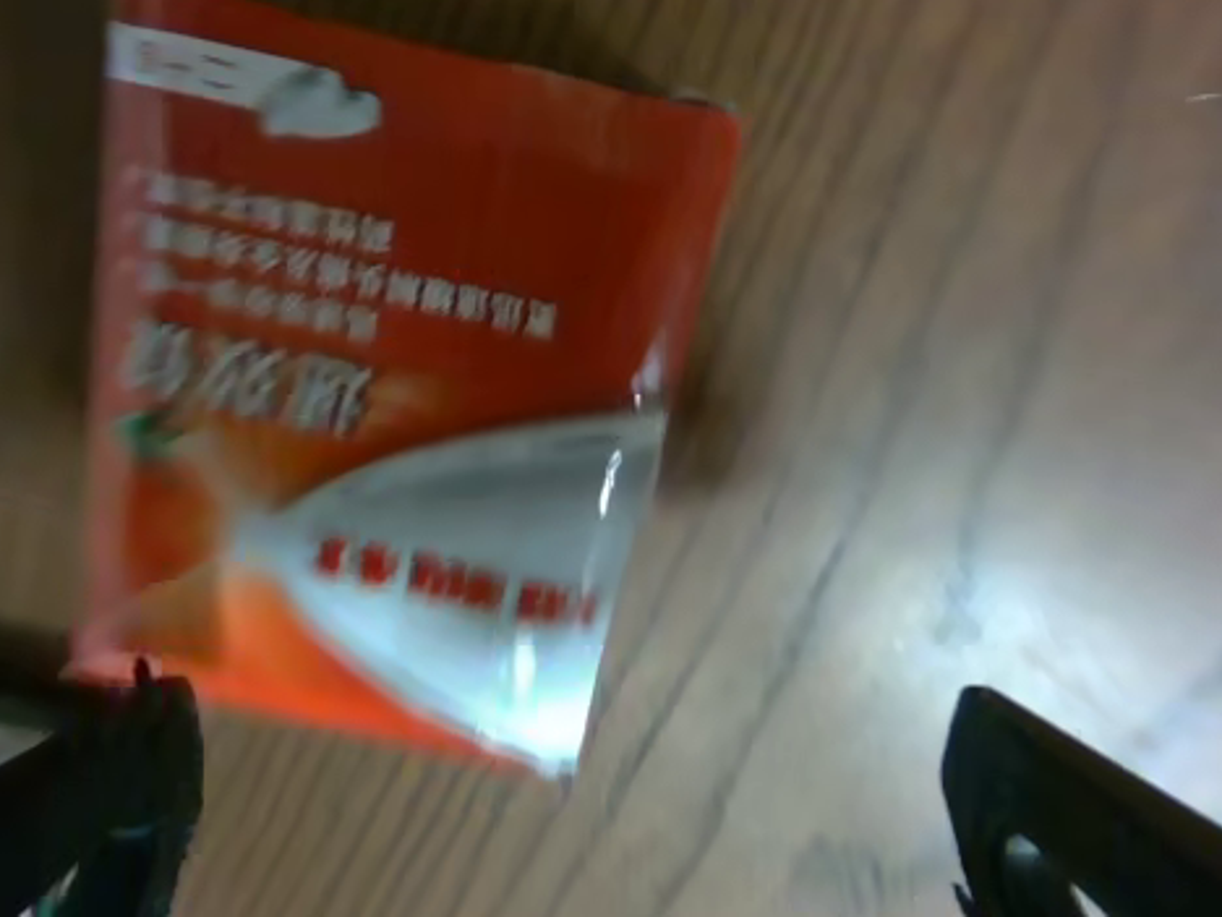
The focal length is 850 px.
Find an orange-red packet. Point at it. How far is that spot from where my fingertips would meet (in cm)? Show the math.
Where the fingertips would meet: at (570, 754), depth: about 9.5 cm
Orange-red packet: at (398, 369), depth: about 9.3 cm
Forward = object depth - fingertip depth = 9.3 - 9.5 = -0.2 cm
Right of the fingertips: about -1.9 cm
Down from the fingertips: about -4.3 cm
Distance = sqrt(forward^2 + right^2 + down^2) = sqrt((-0.2)^2 + (-1.9)^2 + (-4.3)^2) = 4.7 cm
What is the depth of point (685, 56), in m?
0.114
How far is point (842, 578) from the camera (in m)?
0.132
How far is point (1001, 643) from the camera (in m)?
0.133
